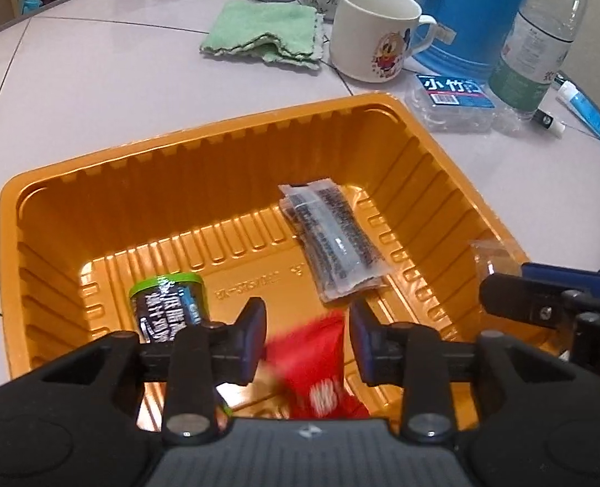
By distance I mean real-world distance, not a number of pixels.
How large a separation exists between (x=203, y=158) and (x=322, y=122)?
3.26 inches

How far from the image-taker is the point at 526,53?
1.031ft

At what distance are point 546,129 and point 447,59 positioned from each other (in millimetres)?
147

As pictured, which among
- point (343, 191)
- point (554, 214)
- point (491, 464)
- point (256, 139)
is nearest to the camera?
point (491, 464)

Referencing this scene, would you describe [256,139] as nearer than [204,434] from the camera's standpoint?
No

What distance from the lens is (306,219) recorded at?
10.39 inches

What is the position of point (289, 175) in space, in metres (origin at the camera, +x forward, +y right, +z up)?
(0.284, -0.007, 0.048)

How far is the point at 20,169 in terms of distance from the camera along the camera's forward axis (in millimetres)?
282

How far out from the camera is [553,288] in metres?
0.14

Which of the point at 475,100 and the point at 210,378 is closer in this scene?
the point at 210,378

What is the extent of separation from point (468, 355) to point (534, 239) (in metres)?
0.28

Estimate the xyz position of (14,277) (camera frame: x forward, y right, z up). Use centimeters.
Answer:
(16.7, -14.0, -2.0)

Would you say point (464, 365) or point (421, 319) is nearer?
point (464, 365)

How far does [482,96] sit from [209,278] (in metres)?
0.32

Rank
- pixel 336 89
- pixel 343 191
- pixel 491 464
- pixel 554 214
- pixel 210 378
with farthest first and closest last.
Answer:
pixel 336 89, pixel 554 214, pixel 343 191, pixel 210 378, pixel 491 464

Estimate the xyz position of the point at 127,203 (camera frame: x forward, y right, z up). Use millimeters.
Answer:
(237, -106, 23)

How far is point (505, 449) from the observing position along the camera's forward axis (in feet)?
0.17

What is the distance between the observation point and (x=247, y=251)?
0.27 m

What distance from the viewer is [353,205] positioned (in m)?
0.31

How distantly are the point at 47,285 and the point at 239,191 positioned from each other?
13.9 centimetres

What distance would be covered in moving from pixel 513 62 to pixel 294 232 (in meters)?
0.27

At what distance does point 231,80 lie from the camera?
37.6 cm

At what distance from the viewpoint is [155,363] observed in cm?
9.5
